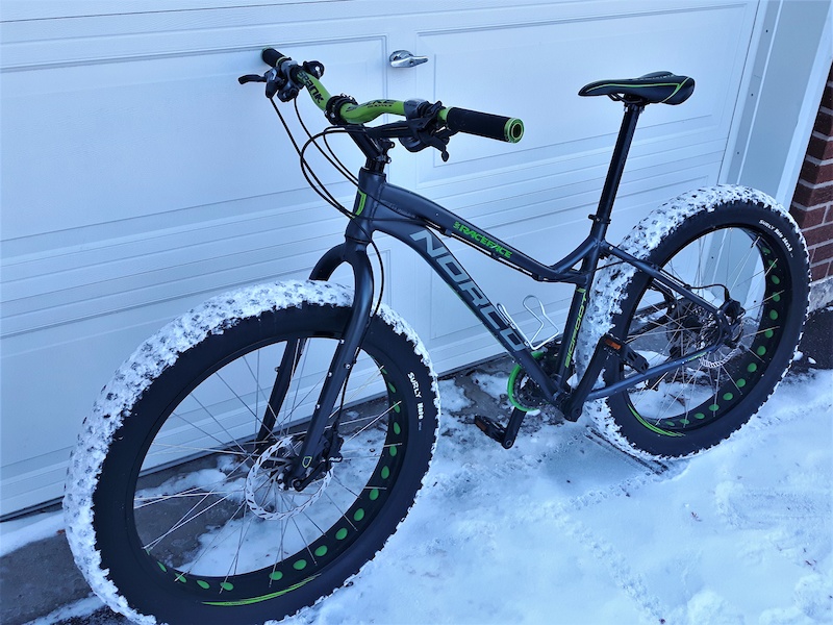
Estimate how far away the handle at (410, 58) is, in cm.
171.4
